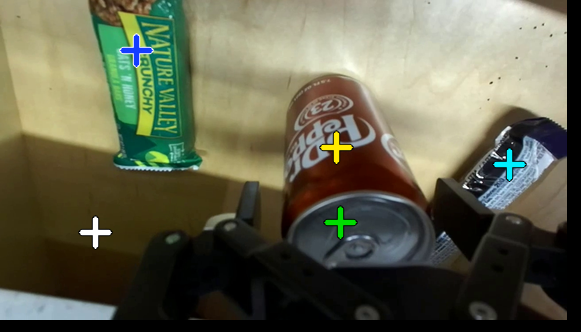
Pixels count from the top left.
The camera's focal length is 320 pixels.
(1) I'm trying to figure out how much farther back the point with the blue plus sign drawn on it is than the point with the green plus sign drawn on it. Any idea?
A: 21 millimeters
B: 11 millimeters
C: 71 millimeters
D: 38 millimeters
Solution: D
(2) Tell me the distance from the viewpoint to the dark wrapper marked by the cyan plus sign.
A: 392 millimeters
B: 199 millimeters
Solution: B
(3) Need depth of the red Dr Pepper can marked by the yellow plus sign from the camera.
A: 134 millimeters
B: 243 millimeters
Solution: A
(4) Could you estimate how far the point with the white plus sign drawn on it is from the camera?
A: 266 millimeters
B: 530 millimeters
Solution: A
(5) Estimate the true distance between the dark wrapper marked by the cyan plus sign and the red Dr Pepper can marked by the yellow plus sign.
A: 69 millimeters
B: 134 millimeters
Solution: B
